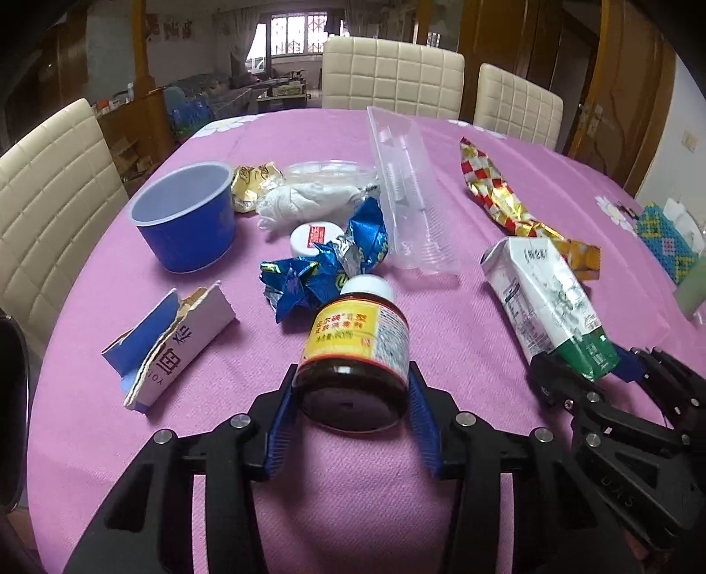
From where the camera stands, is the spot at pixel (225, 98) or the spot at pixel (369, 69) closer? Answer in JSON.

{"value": "spot at pixel (369, 69)"}

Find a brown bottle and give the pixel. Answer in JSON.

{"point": [353, 349]}

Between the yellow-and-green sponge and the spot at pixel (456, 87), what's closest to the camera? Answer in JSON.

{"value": null}

